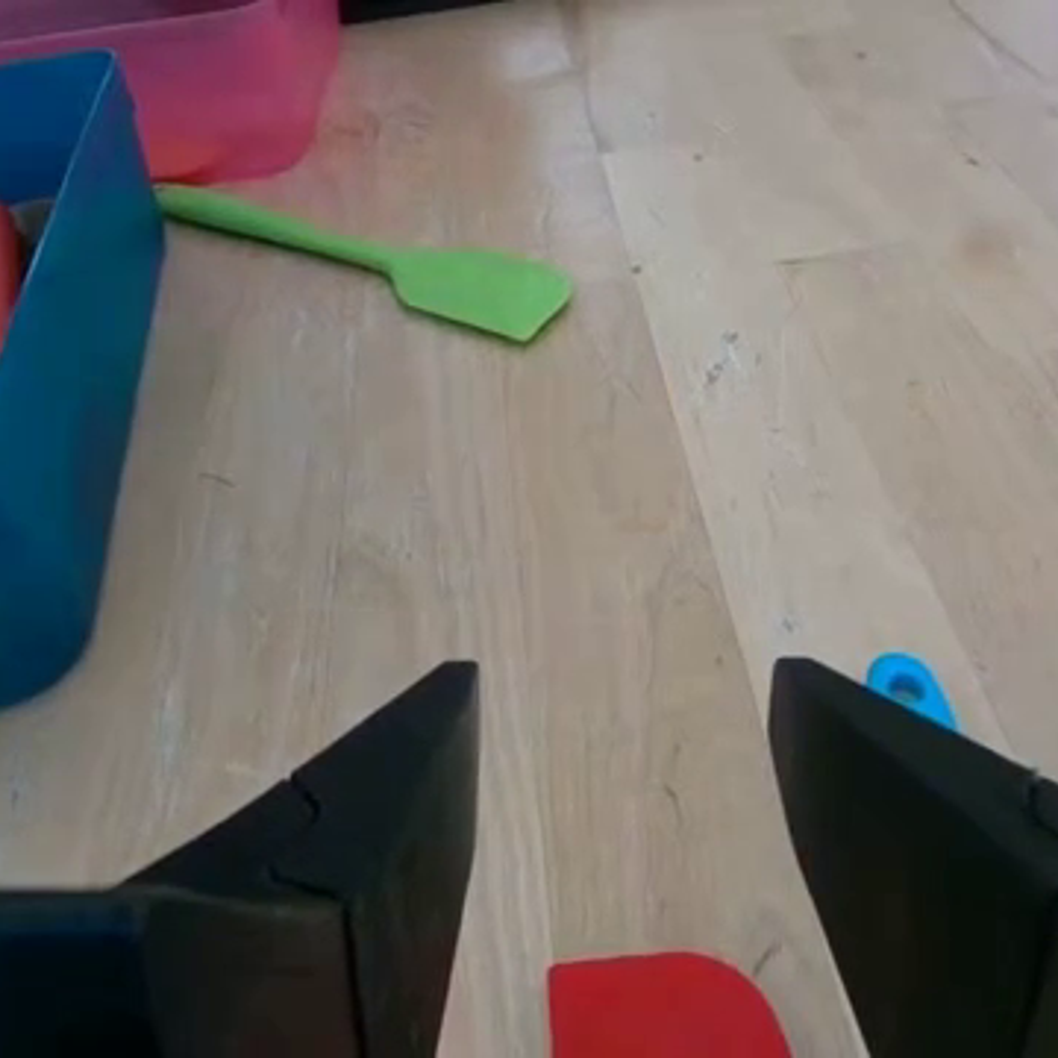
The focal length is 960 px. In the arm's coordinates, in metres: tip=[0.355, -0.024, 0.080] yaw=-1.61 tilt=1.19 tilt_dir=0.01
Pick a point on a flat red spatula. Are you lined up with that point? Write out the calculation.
Flat red spatula: at (662, 1009)
Where the gripper would land if lowered straight down: (655, 985)
Offset right in the image ≈ 0.001 m
Offset up in the image ≈ -0.004 m
Image right, in the arm's axes = (cos(yaw), sin(yaw)) = (cos(-1.61), sin(-1.61)) = (-0.039, -0.999)
Image up, in the arm's axes = (-sin(yaw), cos(yaw)) = (0.999, -0.039)
Move = offset right × image right + offset up × image up = 0.001 × (-0.039, -0.999) + (-0.004) × (0.999, -0.039) = (-0.004, -0.001) m
Target = tip + move = (0.355, -0.024) + (-0.004, -0.001) = (0.351, -0.025) m
Length of the move = √((-0.004)² + (-0.001)²) = 0.004 m
Lined up (within 0.02 m)? 0.004 < 0.02, so yes
